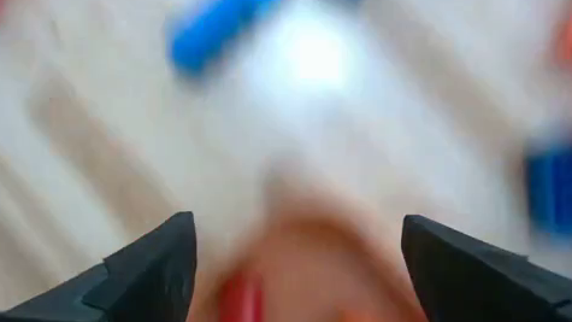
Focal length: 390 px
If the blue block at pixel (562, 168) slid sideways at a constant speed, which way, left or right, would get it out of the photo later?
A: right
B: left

B: left

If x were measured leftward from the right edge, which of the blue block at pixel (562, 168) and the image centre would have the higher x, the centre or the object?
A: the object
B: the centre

B: the centre

